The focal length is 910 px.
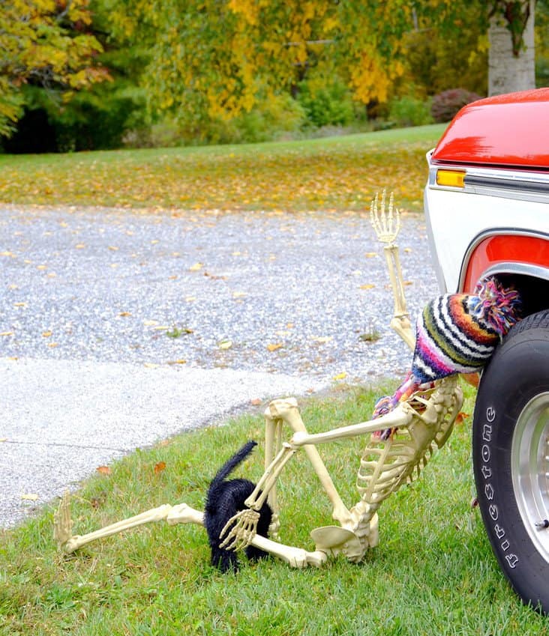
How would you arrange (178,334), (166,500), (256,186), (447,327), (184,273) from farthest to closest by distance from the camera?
(256,186)
(184,273)
(178,334)
(166,500)
(447,327)

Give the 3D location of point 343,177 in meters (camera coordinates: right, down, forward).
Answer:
(1.23, -2.53, 16.38)

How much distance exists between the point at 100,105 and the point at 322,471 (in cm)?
2964

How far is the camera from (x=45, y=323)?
23.0 feet

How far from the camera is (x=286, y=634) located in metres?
2.53

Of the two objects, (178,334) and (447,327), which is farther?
(178,334)

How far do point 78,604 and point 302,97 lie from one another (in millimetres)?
36706

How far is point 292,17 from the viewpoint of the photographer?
15.7 m

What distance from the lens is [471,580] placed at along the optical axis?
108 inches

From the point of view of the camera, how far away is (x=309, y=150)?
23.3m

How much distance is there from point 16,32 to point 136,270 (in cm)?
747

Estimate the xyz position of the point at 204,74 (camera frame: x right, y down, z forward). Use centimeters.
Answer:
(-126, -437, 1633)

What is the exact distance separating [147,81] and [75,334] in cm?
1171

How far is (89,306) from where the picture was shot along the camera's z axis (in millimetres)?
7492

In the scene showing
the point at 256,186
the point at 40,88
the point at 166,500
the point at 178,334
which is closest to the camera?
the point at 166,500

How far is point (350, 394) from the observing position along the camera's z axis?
4.93 meters

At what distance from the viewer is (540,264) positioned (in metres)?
2.29

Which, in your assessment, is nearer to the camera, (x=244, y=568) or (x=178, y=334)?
(x=244, y=568)

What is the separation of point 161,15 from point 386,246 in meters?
15.0

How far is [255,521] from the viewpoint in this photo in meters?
2.79

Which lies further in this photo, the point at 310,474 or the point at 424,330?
the point at 310,474

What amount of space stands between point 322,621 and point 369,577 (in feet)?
1.03

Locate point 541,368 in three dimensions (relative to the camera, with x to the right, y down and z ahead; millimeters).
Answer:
(653, 123, 2230)
